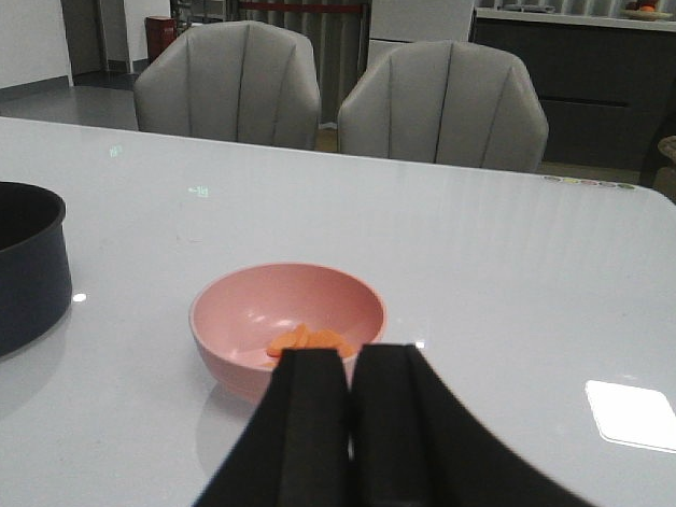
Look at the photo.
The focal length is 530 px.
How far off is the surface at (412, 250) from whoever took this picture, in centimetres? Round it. 60 cm
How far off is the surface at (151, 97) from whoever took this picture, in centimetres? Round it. 129 cm
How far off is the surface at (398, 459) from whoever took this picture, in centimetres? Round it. 9 cm
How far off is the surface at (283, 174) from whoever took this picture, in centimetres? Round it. 81 cm
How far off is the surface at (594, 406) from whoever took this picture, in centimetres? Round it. 38 cm
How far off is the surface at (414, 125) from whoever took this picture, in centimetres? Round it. 131 cm
